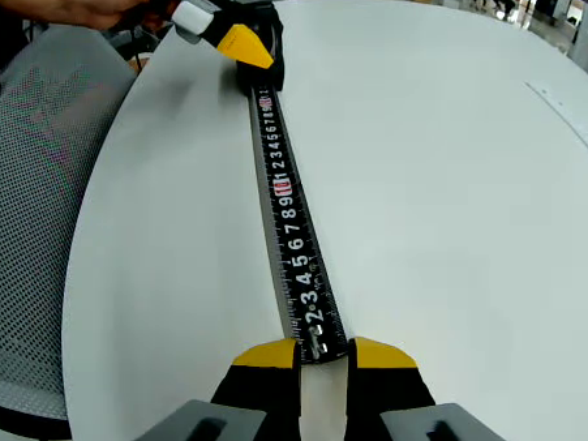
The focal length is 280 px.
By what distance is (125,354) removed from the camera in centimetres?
12.8

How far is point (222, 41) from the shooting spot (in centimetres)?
19.3

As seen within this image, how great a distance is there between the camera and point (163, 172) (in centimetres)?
20.0

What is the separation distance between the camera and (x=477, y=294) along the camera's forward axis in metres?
0.133

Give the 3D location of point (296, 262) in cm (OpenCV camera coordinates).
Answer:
(0.1, 2.2, 14.2)

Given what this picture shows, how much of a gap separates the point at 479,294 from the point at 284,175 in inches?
5.62

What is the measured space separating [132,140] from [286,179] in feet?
0.565

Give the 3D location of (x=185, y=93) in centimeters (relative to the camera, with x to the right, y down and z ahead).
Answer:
(-12.3, -13.7, 26.6)

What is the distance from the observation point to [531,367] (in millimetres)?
102

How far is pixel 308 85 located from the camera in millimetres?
252

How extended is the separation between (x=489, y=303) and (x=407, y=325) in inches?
2.20

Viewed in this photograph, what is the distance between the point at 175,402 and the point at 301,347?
0.080 metres

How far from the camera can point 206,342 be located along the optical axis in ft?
0.436

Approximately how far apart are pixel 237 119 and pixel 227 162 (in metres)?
0.053

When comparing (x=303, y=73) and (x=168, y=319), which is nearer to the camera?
(x=168, y=319)

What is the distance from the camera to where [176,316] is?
0.141 metres

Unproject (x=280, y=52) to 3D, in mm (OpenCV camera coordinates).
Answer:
(-16, -156, 226)

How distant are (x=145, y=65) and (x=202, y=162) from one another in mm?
292

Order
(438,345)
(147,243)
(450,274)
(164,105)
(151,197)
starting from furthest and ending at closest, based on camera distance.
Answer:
(164,105)
(151,197)
(147,243)
(450,274)
(438,345)

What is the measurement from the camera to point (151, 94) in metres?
0.277

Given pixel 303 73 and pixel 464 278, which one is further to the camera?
pixel 303 73

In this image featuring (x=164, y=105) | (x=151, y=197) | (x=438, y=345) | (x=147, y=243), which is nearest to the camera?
(x=438, y=345)
